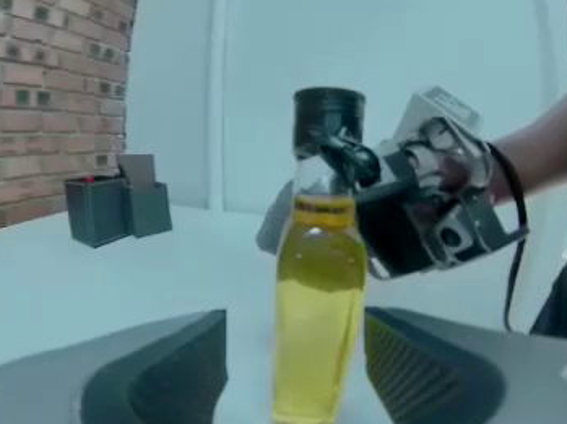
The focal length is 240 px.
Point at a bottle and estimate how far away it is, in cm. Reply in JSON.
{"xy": [320, 262], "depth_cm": 9.5}
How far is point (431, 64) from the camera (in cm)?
50.4
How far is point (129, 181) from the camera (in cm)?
43.5
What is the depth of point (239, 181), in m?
0.671
